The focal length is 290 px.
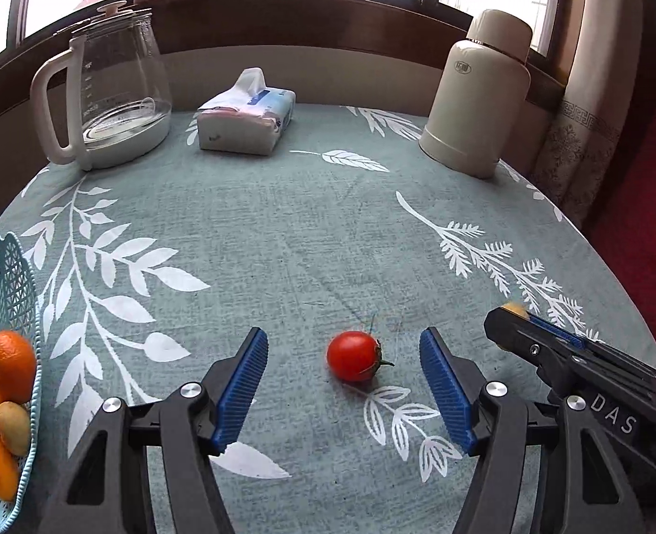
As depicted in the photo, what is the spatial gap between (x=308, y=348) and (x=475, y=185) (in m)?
0.30

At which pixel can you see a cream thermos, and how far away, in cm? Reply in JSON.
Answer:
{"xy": [482, 91], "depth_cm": 28.0}

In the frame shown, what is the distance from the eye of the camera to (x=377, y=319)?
180mm

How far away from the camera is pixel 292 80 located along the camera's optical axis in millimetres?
462

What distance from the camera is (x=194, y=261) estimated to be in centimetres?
18.9

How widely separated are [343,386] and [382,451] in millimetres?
42

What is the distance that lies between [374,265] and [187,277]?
13.2 cm

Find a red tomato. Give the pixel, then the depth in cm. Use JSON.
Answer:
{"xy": [354, 356], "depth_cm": 13.8}

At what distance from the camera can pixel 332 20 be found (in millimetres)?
393

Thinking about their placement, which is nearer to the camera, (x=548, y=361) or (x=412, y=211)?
(x=548, y=361)

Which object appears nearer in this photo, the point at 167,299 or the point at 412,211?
the point at 167,299

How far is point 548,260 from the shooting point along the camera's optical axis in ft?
0.82

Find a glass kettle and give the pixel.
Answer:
(109, 91)

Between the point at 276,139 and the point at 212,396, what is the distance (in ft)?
0.96

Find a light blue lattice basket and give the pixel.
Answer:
(0,271)

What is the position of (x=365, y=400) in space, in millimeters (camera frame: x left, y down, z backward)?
(-19, 71, -142)

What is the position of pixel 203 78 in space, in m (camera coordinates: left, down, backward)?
(0.231, -0.337, -0.410)

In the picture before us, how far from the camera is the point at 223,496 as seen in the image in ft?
0.32

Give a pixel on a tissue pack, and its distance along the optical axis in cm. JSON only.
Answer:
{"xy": [246, 115], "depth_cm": 27.3}

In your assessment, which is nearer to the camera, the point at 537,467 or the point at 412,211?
the point at 537,467

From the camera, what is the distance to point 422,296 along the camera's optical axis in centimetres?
19.5

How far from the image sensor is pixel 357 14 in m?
0.39
